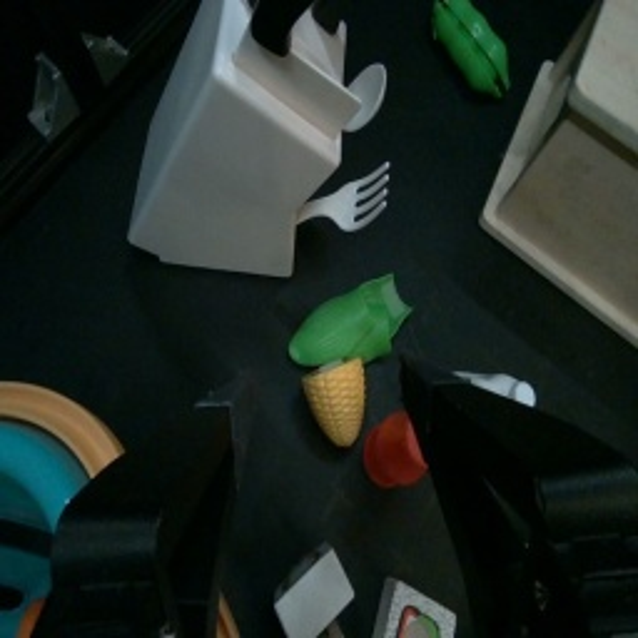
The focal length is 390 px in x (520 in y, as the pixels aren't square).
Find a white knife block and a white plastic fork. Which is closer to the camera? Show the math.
White knife block: at (250, 125), depth ≈ 16.5 cm
White plastic fork: at (347, 195), depth ≈ 21.0 cm
Compare the depths: 16.5 < 21.0
Closer to the camera: white knife block
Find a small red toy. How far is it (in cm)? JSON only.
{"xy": [392, 449], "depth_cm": 19.6}
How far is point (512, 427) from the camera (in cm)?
8.9
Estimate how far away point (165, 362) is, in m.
0.252
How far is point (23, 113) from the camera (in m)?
0.260
